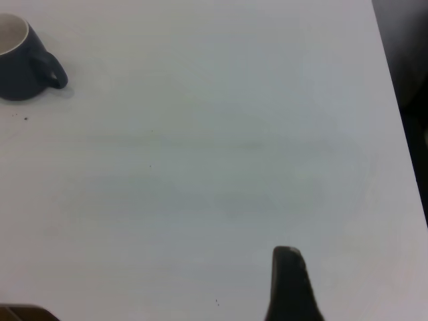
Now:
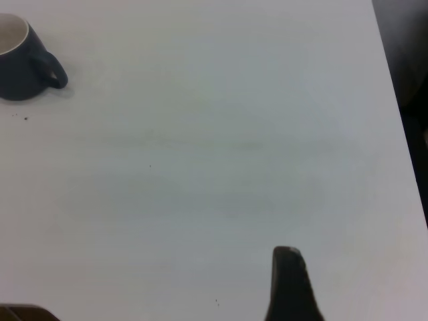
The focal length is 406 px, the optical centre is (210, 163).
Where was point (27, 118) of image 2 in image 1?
[27, 118]
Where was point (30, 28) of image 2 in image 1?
[30, 28]
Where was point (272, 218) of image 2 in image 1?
[272, 218]
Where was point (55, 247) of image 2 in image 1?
[54, 246]
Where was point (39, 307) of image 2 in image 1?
[38, 307]
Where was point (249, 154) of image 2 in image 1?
[249, 154]
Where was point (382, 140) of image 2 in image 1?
[382, 139]
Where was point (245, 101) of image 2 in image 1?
[245, 101]
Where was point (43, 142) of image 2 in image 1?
[43, 142]
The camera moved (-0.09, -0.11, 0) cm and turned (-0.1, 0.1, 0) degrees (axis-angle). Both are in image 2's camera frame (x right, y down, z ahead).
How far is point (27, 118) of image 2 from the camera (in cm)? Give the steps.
Same point in image 1: (27, 118)
Lens distortion: small
Without the rotation = (27, 118) rotated by (0.1, -0.1, 0) degrees = (26, 117)
Parallax in x = 26 − 27 = -1 px, too small to triangulate
Depth ≈ 55.9 cm
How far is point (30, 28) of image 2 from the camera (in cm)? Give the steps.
Same point in image 1: (30, 28)
Lens distortion: small
Without the rotation = (30, 28) rotated by (0.1, -0.1, 0) degrees = (29, 27)
Parallax in x = 29 − 30 = -1 px, too small to triangulate
Depth ≈ 51.7 cm
